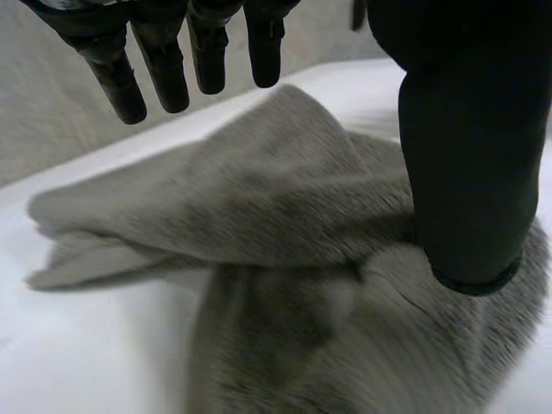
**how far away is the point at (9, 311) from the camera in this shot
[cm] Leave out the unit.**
25.4

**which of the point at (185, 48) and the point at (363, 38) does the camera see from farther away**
point at (363, 38)

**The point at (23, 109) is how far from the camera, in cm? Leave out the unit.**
59.5

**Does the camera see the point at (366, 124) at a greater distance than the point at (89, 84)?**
no

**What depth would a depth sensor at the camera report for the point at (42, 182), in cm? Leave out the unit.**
56.6

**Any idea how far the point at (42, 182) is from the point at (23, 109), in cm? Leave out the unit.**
14.6

